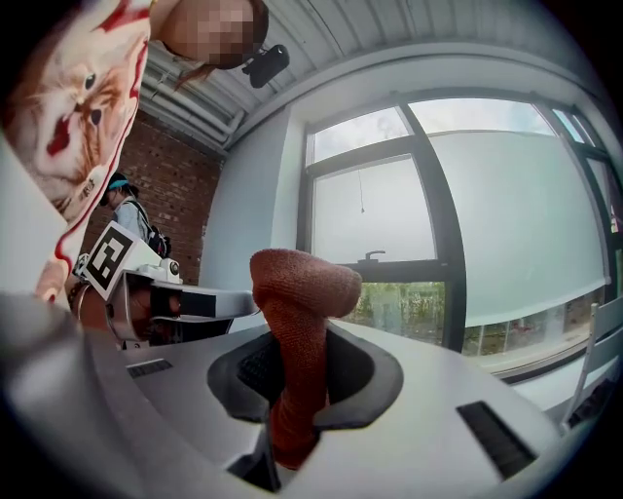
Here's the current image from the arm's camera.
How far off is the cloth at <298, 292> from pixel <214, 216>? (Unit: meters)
1.716
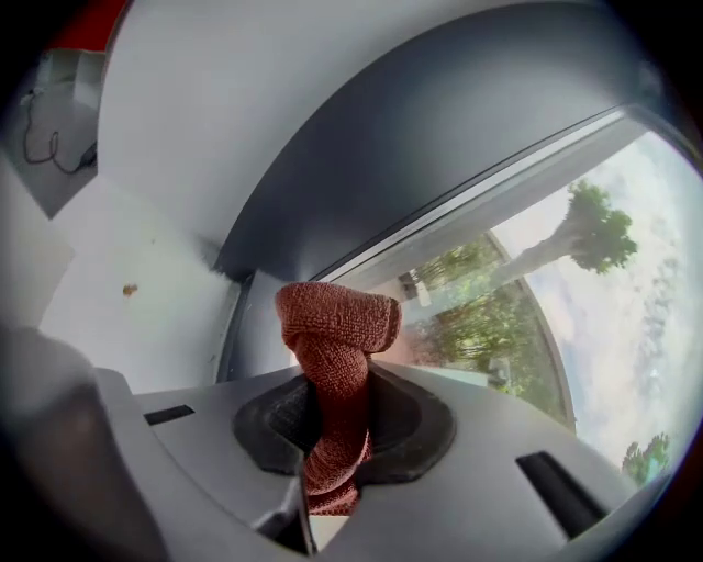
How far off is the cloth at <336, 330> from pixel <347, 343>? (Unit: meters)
0.008
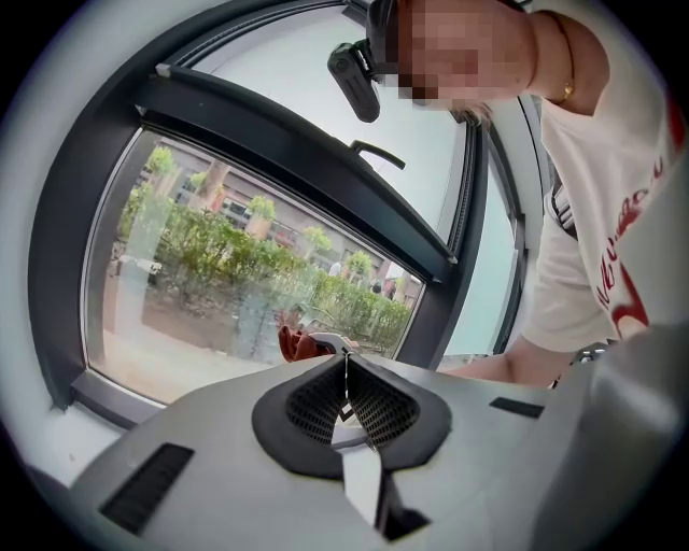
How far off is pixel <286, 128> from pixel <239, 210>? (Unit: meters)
0.192
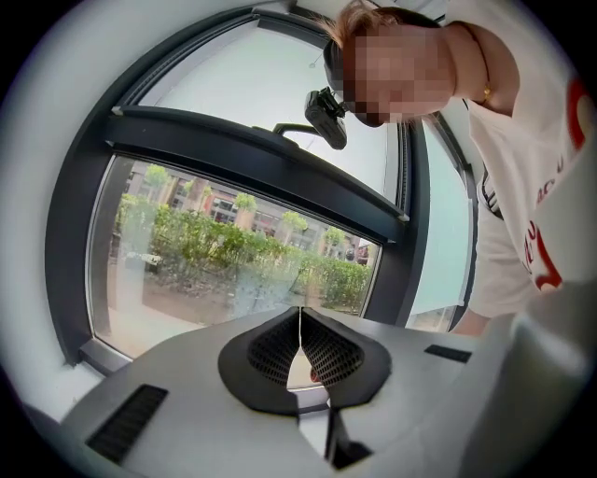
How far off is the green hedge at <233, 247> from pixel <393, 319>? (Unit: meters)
0.504
